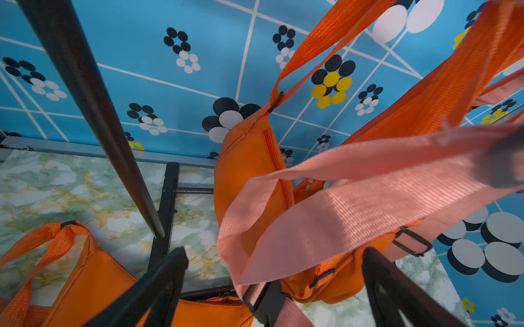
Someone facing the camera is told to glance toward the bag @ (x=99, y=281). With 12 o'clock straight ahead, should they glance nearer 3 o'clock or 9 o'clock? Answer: 3 o'clock
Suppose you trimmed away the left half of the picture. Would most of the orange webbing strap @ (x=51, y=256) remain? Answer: no
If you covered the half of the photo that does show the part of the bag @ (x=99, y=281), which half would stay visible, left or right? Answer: right
